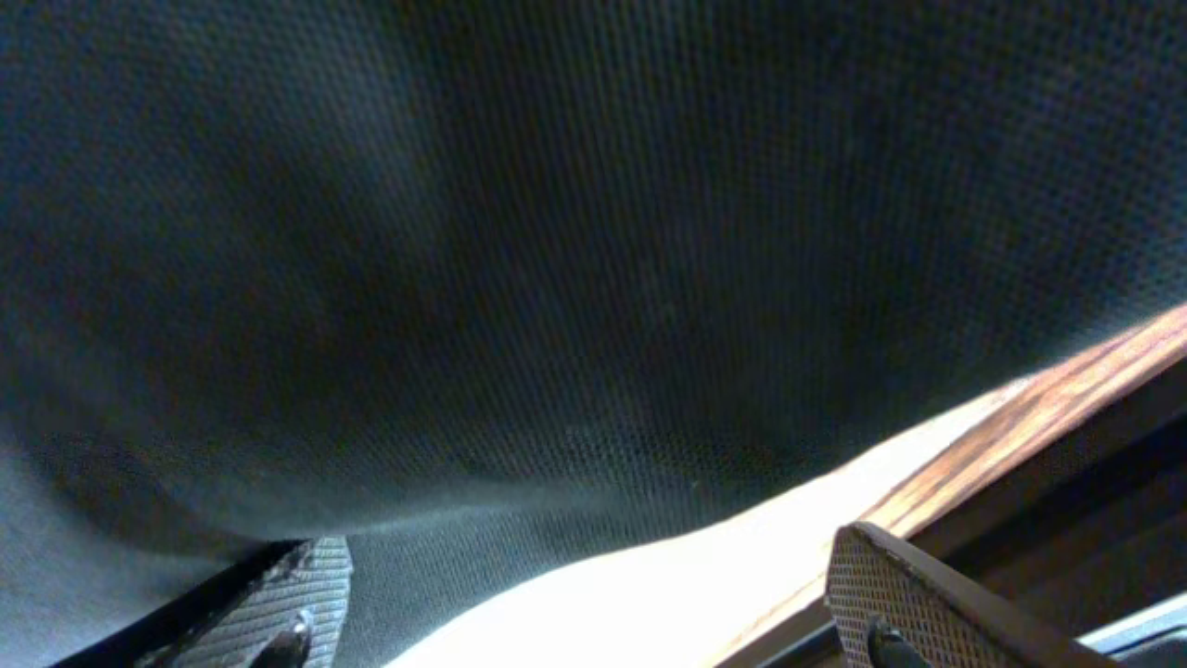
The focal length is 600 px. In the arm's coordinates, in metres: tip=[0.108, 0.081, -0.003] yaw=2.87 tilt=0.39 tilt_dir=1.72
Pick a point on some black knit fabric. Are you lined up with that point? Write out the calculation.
Black knit fabric: at (488, 277)
Where the gripper would land: (584, 538)
Error right in the picture ≈ -0.010 m
Error up in the picture ≈ 0.050 m
Picture right, in the arm's axes = (cos(yaw), sin(yaw)) = (cos(2.87), sin(2.87)) = (-0.963, 0.268)
Picture up, in the arm's axes = (-sin(yaw), cos(yaw)) = (-0.268, -0.963)
Move = error right × picture right + error up × picture up = -0.010 × (-0.963, 0.268) + 0.050 × (-0.268, -0.963) = (-0.004, -0.051) m
Target = tip + move = (0.108, 0.081) + (-0.004, -0.051) = (0.104, 0.030) m
Length of the move = √((-0.004)² + (-0.051)²) = 0.051 m
Lined up (within 0.02 m)? 0.051 ≥ 0.02, so no
